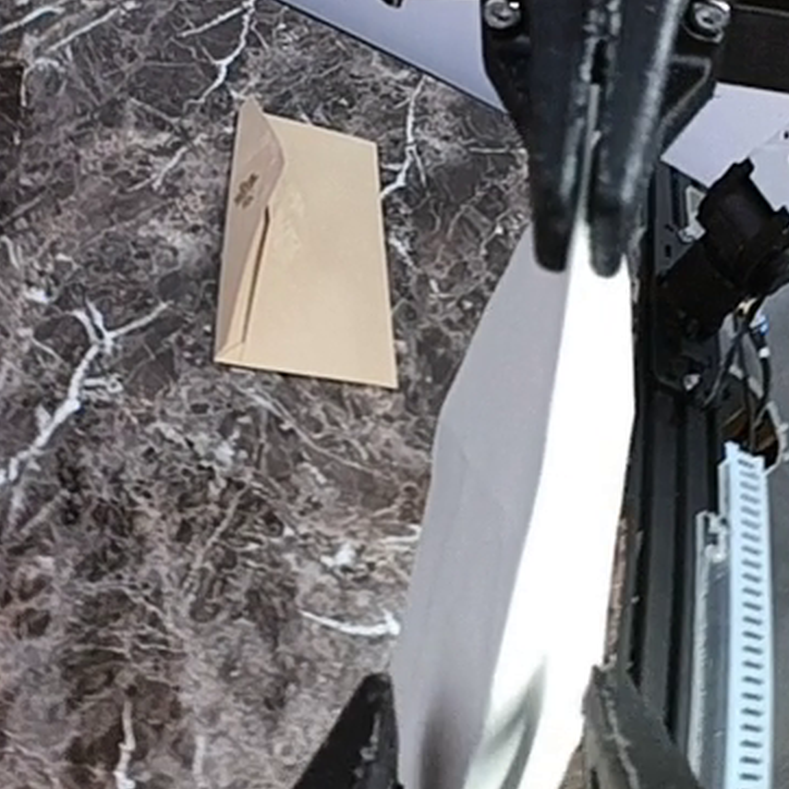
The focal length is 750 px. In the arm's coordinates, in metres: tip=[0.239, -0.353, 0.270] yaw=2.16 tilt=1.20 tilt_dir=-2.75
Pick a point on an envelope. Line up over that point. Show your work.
Envelope: pixel (304, 277)
Where the gripper would land: (494, 701)
Offset right in the image ≈ 0.000 m
Offset up in the image ≈ 0.295 m
Image right, in the arm's axes = (cos(yaw), sin(yaw)) = (cos(2.16), sin(2.16)) = (-0.556, 0.831)
Image up, in the arm's axes = (-sin(yaw), cos(yaw)) = (-0.831, -0.556)
Move = offset right × image right + offset up × image up = 0.000 × (-0.556, 0.831) + 0.295 × (-0.831, -0.556) = (-0.245, -0.164) m
New position = tip + move = (0.239, -0.353) + (-0.245, -0.164) = (-0.006, -0.517) m
Distance to move = √((-0.245)² + (-0.164)²) = 0.295 m
Lined up already (within 0.02 m)? 0.295 ≥ 0.02, so no
